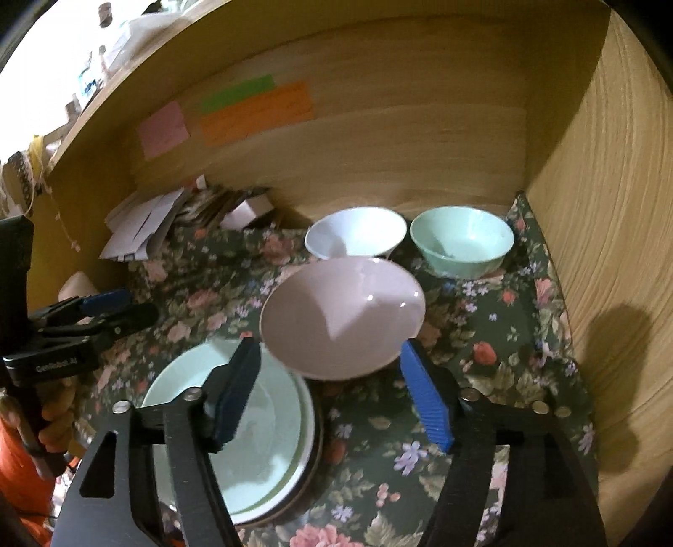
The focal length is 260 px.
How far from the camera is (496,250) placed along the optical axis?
29.8 centimetres

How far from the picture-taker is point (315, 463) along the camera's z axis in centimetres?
16.1

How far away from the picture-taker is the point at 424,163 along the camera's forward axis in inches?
13.18

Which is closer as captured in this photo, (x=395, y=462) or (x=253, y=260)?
(x=395, y=462)

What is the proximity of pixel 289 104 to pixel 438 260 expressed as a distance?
29.8 centimetres

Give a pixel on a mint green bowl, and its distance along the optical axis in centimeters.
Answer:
[463,242], 34.8 centimeters

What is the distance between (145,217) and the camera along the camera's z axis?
36.1 cm

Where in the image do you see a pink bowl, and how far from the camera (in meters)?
(343,316), 0.288 meters

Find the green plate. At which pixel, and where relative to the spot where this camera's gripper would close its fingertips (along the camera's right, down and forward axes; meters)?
(269, 434), offset (-0.053, 0.097, 0.061)

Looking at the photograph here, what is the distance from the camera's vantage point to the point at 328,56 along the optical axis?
25.3 cm

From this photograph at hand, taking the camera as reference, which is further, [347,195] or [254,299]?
[347,195]

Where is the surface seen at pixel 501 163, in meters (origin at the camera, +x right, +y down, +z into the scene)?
(0.253, -0.169, 0.294)

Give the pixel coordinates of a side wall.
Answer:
[610, 253]

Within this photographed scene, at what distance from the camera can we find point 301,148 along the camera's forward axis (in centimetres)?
36.2

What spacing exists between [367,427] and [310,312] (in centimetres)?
14.2

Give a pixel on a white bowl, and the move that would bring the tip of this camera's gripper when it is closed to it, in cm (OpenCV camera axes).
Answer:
(356, 234), offset (4.0, -10.7, 27.9)

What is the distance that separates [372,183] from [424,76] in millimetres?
186

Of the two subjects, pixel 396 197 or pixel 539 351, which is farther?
pixel 396 197

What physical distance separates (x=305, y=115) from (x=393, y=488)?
1.445ft

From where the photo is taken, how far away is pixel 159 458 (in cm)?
16.2

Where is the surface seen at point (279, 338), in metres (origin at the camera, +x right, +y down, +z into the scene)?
(-0.048, 0.057, 0.240)

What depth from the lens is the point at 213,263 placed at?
15.74 inches
